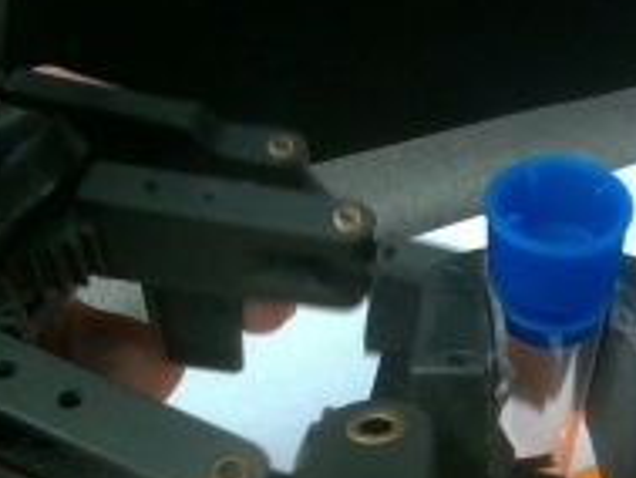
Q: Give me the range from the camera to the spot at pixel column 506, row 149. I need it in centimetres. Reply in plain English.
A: From the viewpoint of this photo, the spot at pixel column 506, row 149 is 129.6 cm away.
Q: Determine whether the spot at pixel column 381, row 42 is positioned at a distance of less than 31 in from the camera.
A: no
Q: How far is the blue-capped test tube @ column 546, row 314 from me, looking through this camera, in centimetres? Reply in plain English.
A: Seen from the camera, the blue-capped test tube @ column 546, row 314 lies at a depth of 6.9 cm.
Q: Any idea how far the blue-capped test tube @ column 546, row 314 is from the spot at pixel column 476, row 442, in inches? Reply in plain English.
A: The distance separating the blue-capped test tube @ column 546, row 314 and the spot at pixel column 476, row 442 is roughly 0.6 in.
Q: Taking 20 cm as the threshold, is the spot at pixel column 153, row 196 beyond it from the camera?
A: no
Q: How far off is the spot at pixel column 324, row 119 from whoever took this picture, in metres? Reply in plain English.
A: Relative to the camera, the spot at pixel column 324, row 119 sits at a depth of 1.192 m.
